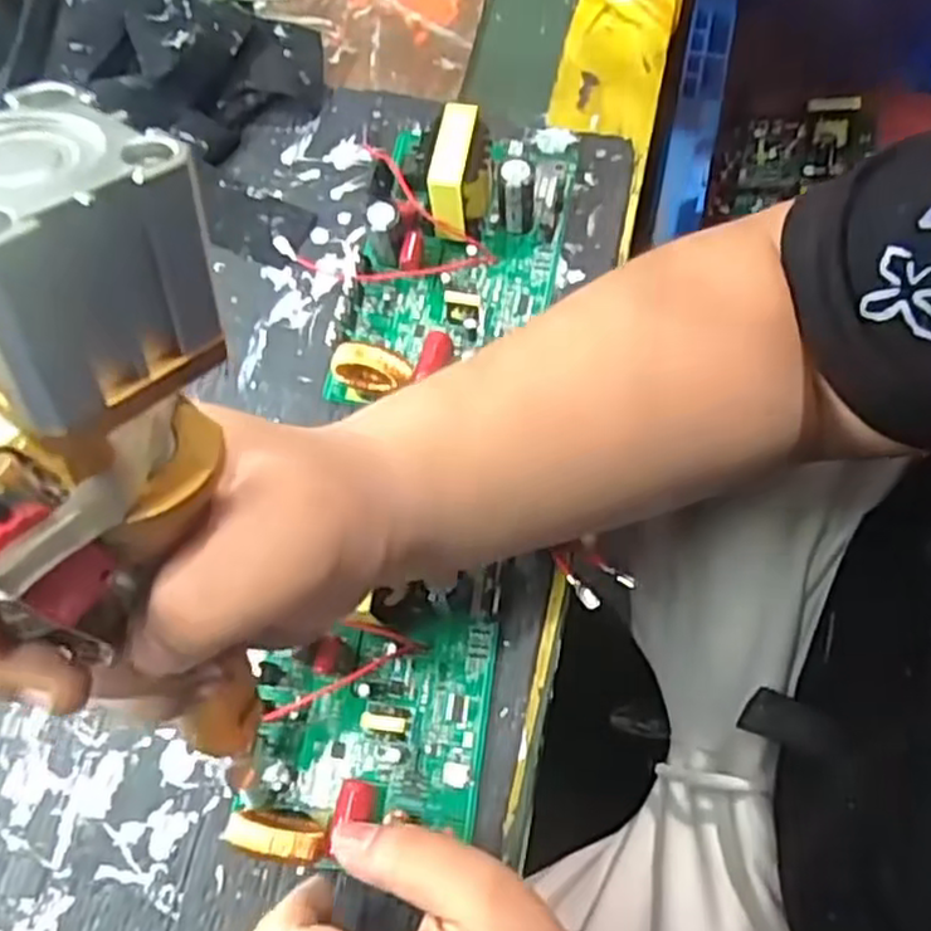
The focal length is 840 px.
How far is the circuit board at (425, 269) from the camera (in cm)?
39.7
